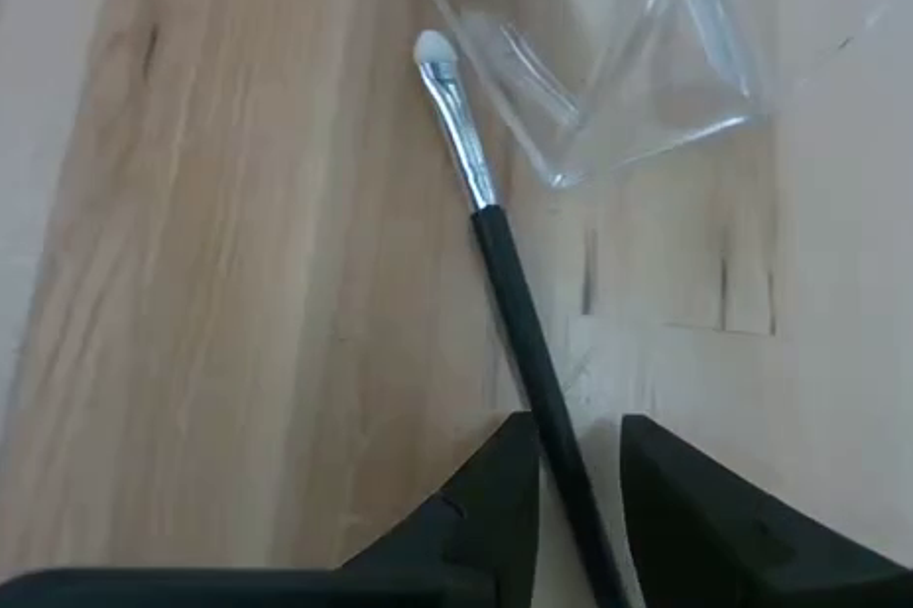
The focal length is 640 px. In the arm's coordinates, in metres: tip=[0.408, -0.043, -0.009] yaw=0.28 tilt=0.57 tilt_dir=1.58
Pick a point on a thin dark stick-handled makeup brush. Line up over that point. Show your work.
Thin dark stick-handled makeup brush: pixel (433, 54)
Where the gripper would land: (577, 434)
Gap right in the picture: about -0.026 m
Gap up in the picture: about 0.070 m
Picture right, in the arm's axes = (cos(yaw), sin(yaw)) = (cos(0.28), sin(0.28)) = (0.961, 0.276)
Picture up, in the arm's axes = (-sin(yaw), cos(yaw)) = (-0.276, 0.961)
Move = gap right * picture right + gap up * picture up = -0.026 * (0.961, 0.276) + 0.070 * (-0.276, 0.961) = (-0.044, 0.060) m
Target = tip + move = (0.408, -0.043) + (-0.044, 0.060) = (0.364, 0.017) m
Distance to move = sqrt((-0.044)^2 + 0.060^2) = 0.074 m
Lined up to begin with (within 0.02 m)? 0.074 >= 0.02, so no
